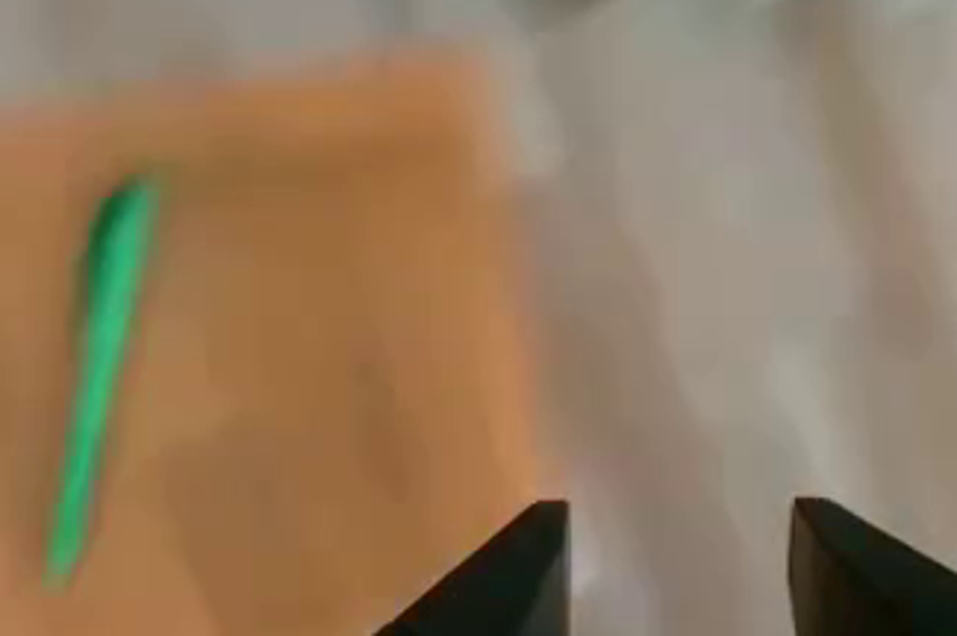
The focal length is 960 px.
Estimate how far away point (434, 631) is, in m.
0.07
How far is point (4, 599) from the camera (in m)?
0.33
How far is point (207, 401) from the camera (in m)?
0.33
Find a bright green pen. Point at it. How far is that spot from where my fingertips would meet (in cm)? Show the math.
Where the fingertips would meet: at (697, 539), depth ≈ 10.9 cm
Bright green pen: at (128, 213), depth ≈ 32.5 cm
Ahead = object depth - fingertip depth = 32.5 - 10.9 = 21.6 cm
Right of the fingertips ≈ -17.3 cm
Down from the fingertips ≈ -7.4 cm
Total distance = √(ahead² + right² + down²) = √(21.6² + (-17.3)² + (-7.4)²) = 28.6 cm
